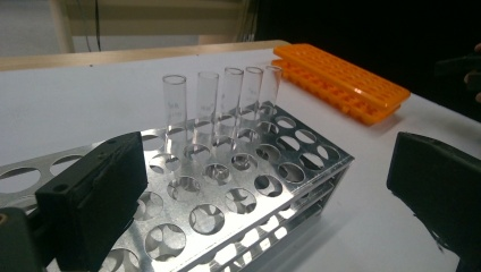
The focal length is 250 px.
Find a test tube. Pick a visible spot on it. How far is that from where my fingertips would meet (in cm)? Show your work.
Where the fingertips would meet: pixel (262, 140), depth ≈ 11.2 cm
Test tube: pixel (272, 70), depth ≈ 21.4 cm
Forward = object depth − fingertip depth = 21.4 − 11.2 = 10.2 cm
Right of the fingertips ≈ 1.8 cm
Down from the fingertips ≈ -5.9 cm
Distance = √(forward² + right² + down²) = √(10.2² + 1.8² + (-5.9)²) = 11.9 cm
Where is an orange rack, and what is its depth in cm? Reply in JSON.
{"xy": [368, 98], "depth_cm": 38.7}
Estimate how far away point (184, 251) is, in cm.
11.7
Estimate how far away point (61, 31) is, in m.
1.34
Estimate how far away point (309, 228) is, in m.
0.23
